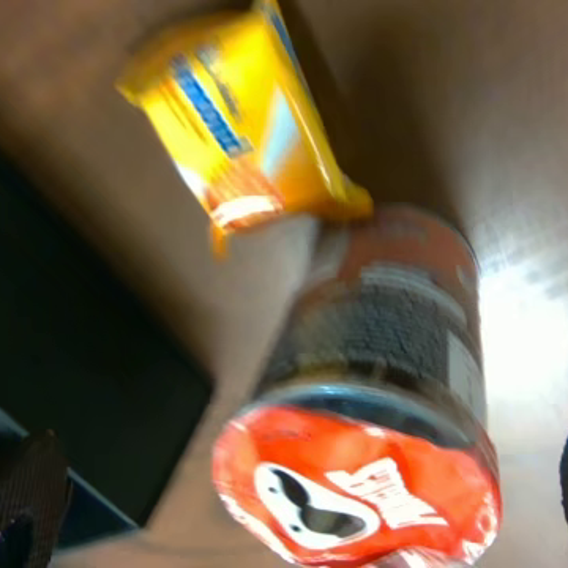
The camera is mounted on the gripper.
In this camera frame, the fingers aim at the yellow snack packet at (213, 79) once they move up.
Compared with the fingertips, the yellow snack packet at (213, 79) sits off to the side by 1 inch to the left.
